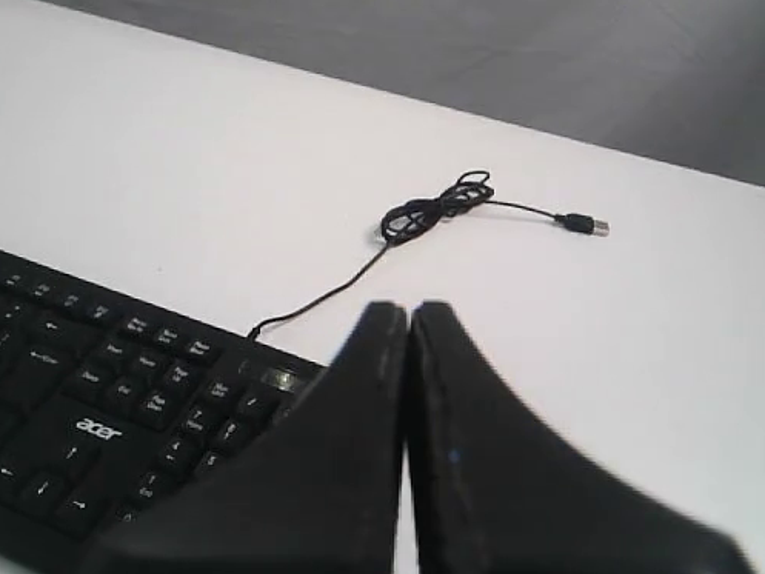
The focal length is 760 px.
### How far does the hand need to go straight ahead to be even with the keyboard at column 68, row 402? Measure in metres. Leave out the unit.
0.215

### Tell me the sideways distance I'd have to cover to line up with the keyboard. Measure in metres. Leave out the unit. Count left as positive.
0.160

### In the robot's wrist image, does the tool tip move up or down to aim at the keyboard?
down

